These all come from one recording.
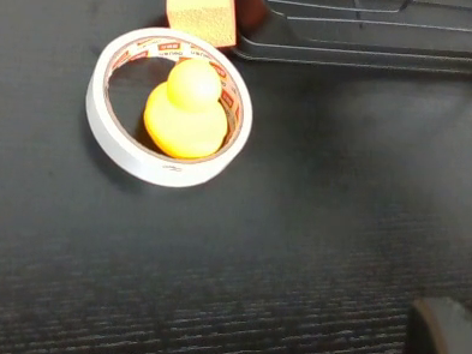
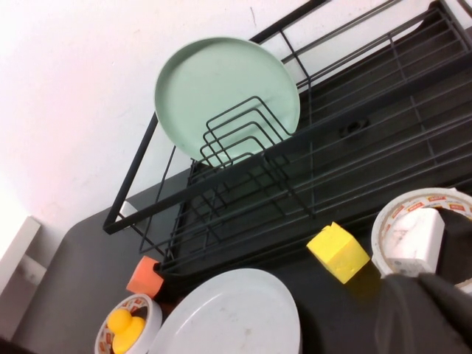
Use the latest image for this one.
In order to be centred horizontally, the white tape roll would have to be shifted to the left.
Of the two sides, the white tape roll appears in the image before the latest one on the left.
